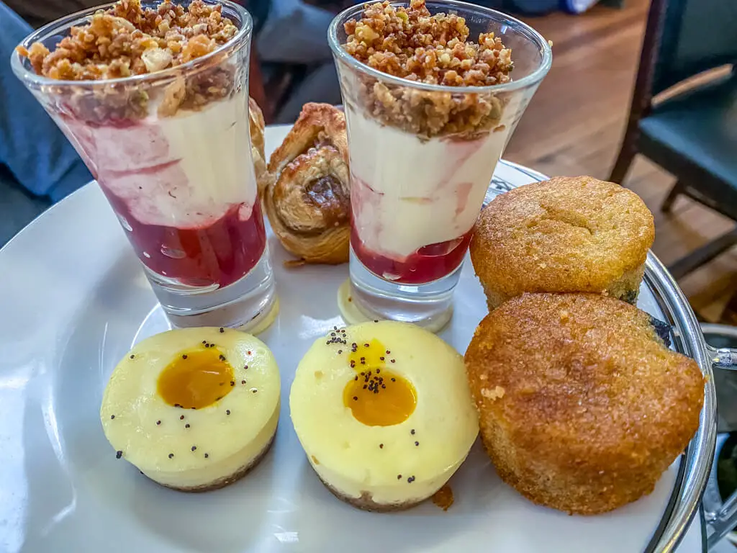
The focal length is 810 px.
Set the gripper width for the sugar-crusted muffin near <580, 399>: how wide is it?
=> Somewhere near 0.052m.
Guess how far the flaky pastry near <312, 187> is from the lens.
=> Its depth is about 0.236m.
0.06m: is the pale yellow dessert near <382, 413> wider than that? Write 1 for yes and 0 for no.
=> 0
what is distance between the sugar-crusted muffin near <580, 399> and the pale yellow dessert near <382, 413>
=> Close to 0.044m.
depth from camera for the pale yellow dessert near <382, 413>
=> About 0.184m from the camera.
